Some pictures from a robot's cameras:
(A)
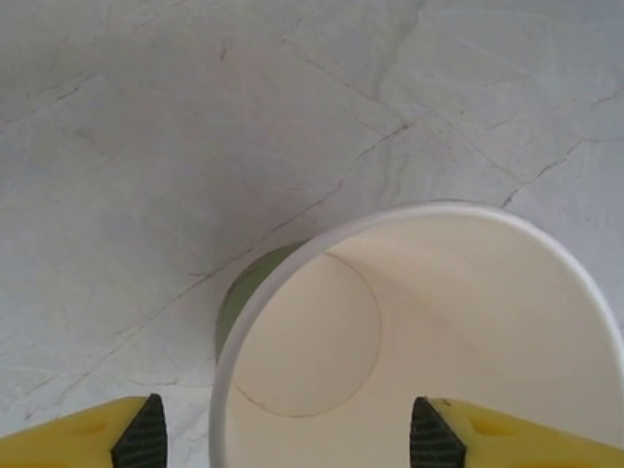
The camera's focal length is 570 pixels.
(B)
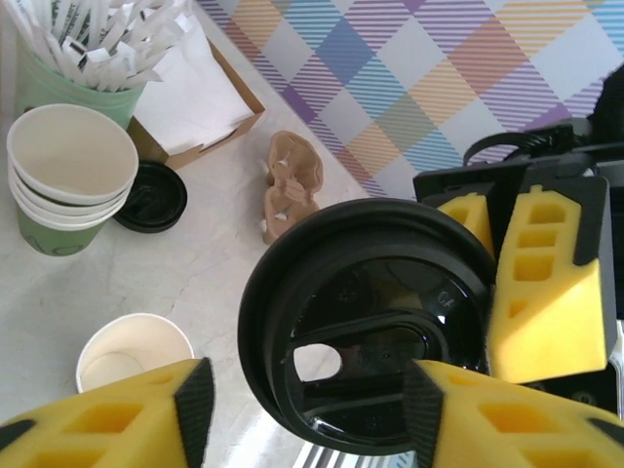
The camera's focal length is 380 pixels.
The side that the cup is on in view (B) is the left.
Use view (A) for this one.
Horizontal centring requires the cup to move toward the left.
